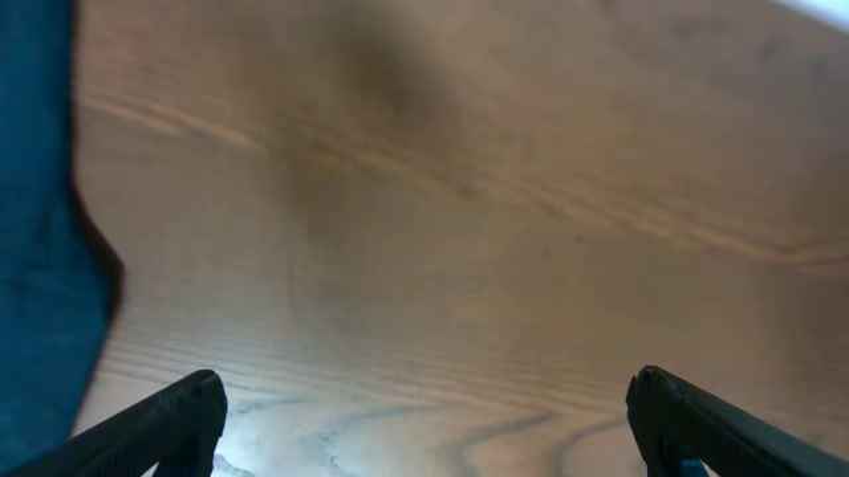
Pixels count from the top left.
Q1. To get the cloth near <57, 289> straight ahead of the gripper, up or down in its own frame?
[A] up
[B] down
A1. B

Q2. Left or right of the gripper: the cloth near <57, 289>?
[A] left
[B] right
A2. A

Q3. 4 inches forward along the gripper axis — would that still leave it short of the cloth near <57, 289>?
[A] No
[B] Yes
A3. B

